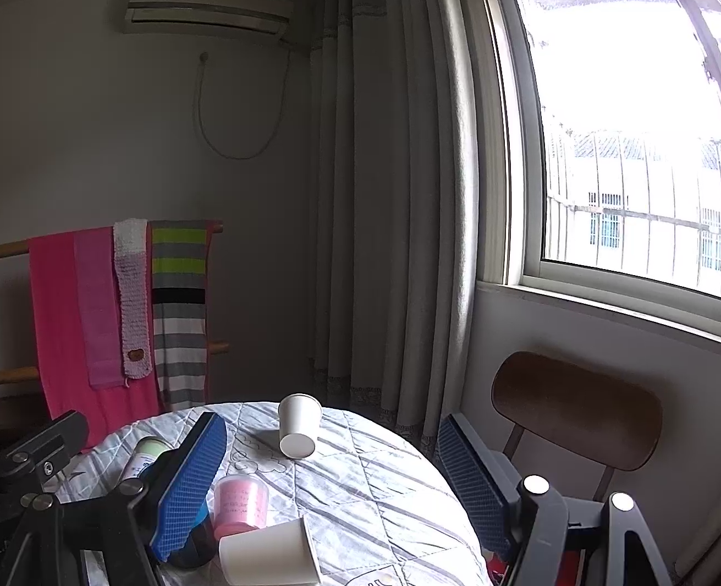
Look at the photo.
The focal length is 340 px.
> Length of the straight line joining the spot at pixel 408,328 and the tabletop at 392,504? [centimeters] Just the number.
68.6
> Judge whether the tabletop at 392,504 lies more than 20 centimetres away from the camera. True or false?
True
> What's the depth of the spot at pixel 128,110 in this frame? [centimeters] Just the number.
114.0
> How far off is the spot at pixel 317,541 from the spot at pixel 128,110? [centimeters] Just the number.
175.1
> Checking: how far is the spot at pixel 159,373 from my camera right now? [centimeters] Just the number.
107.8
